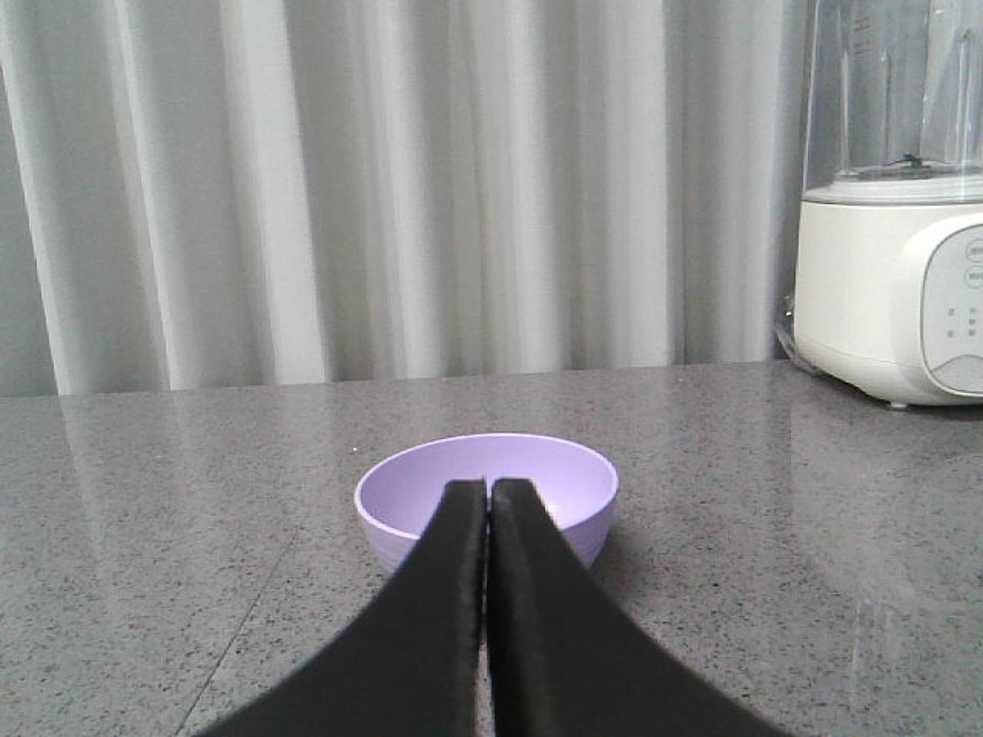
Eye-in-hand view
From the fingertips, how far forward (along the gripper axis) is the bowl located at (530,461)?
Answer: 289 mm
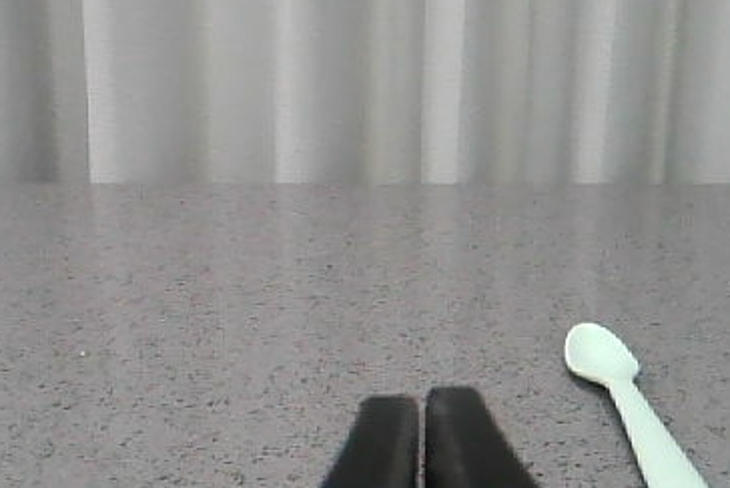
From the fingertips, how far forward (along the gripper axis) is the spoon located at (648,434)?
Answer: 233 mm
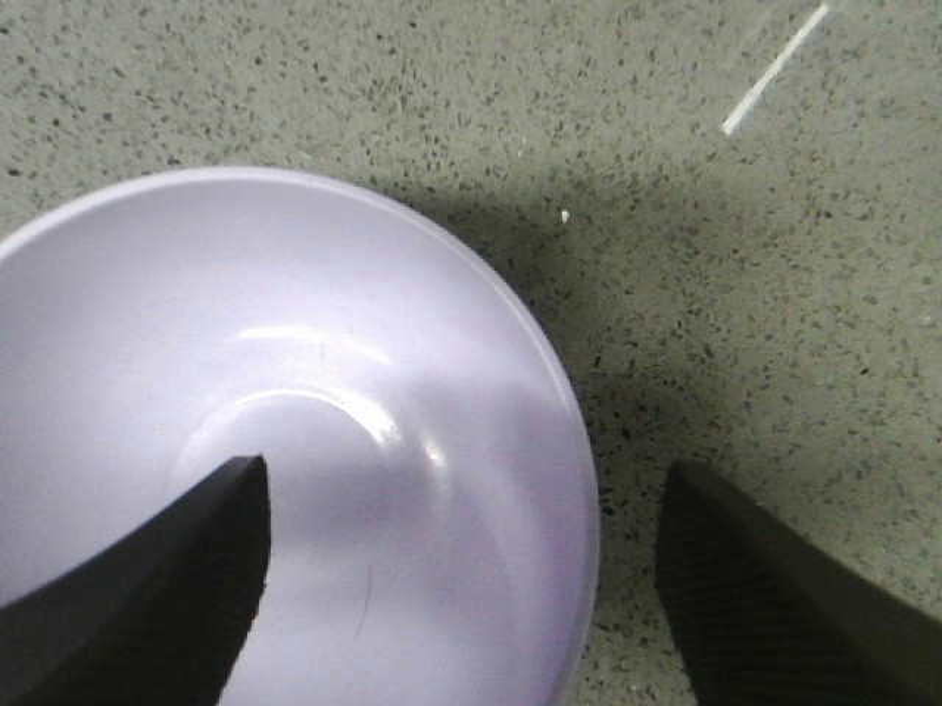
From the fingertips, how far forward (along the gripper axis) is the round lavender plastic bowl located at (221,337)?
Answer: 65 mm
